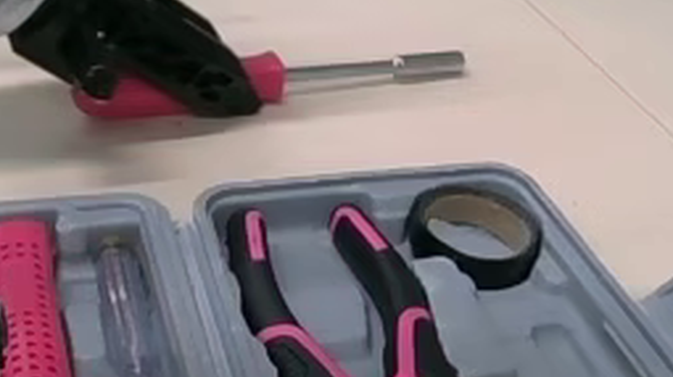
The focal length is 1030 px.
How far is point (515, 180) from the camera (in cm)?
36.1
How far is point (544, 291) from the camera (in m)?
0.322
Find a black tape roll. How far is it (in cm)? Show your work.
Pixel: (505, 217)
Edge pixels: (416, 203), (534, 262)
Size in pixels = √((534 - 416)² + (262 - 203)²) = 132 px
Actual size ≈ 4.3 cm
Distance = focal length · actual size / size in pixels = 1030 · 4.3 / 132 = 33.6 cm
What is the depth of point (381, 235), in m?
0.326
